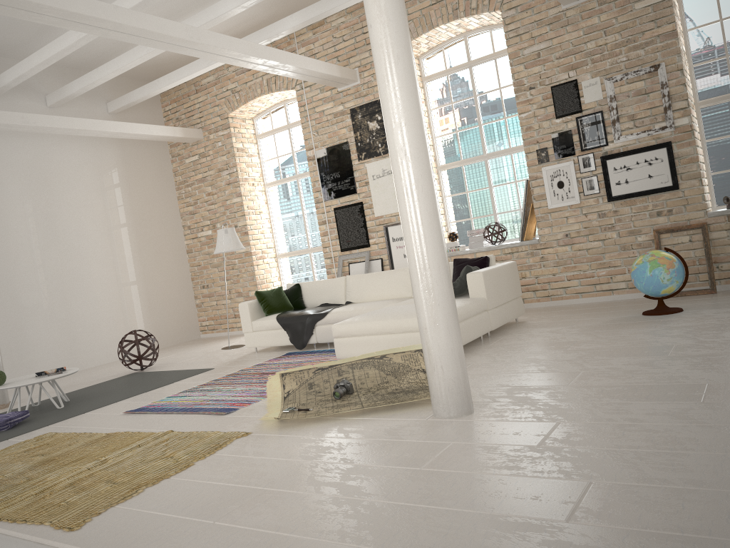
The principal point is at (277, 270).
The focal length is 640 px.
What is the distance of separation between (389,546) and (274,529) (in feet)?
1.73

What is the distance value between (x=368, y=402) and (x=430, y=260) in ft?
4.11

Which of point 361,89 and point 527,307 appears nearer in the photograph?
point 527,307

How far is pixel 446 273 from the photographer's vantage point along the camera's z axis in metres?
3.75

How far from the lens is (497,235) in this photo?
8.22 meters

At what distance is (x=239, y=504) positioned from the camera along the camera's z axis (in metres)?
2.93

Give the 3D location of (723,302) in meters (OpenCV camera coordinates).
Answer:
(4.27, 0.30, 6.07)

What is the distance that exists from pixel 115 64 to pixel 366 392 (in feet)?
20.3

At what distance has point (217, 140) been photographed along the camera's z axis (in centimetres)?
1098

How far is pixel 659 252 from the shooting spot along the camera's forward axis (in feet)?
19.6

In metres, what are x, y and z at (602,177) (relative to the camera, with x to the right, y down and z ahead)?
(3.78, -1.09, 7.40)

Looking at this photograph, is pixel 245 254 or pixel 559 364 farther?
pixel 245 254

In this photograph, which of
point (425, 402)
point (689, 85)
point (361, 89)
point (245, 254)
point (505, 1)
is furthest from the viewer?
point (245, 254)

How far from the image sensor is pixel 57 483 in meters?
3.75

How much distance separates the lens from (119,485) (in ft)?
11.6

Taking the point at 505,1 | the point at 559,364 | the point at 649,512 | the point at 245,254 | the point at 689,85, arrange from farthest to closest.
1. the point at 245,254
2. the point at 505,1
3. the point at 689,85
4. the point at 559,364
5. the point at 649,512

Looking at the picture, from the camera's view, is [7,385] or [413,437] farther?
[7,385]

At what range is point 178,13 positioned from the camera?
891 cm

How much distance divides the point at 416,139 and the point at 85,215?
7.49 meters

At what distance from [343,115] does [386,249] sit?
2084 millimetres

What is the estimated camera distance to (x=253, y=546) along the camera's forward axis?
8.09 ft

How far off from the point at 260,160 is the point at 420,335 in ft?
25.9

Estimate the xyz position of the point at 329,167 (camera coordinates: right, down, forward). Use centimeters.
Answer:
(79, -156, 962)
